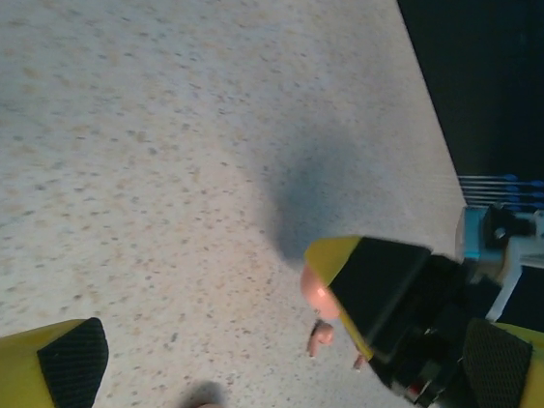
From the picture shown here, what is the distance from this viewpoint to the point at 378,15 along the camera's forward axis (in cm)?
38.7

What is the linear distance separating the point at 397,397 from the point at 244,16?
52.0 cm

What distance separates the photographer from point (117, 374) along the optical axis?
19.1 centimetres

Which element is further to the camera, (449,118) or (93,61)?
(449,118)

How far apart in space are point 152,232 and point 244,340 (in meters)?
0.112

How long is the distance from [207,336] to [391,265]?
12.2cm

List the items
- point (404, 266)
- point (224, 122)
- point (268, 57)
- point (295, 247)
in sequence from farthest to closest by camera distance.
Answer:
point (295, 247)
point (268, 57)
point (224, 122)
point (404, 266)

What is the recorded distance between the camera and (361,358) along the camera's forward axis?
40.8 cm

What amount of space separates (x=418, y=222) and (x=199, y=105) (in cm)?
41.2

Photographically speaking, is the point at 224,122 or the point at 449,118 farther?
the point at 449,118

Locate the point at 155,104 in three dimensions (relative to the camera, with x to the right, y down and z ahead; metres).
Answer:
(-0.061, -0.052, 0.196)

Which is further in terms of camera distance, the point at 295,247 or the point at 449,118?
the point at 449,118

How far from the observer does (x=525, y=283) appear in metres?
0.801

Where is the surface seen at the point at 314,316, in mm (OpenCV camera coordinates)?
(38, 100, 333)

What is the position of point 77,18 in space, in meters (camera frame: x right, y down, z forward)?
(-0.085, -0.081, 0.164)

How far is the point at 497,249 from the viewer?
21.8 cm

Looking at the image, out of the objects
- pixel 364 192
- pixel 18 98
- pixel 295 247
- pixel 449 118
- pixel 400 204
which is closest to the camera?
pixel 18 98

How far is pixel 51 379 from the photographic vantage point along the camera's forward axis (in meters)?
0.075

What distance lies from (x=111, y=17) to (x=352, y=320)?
0.186m

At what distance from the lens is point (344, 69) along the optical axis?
0.341 metres

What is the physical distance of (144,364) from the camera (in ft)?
0.666

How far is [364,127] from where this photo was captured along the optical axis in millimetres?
380

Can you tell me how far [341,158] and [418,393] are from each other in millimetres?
211
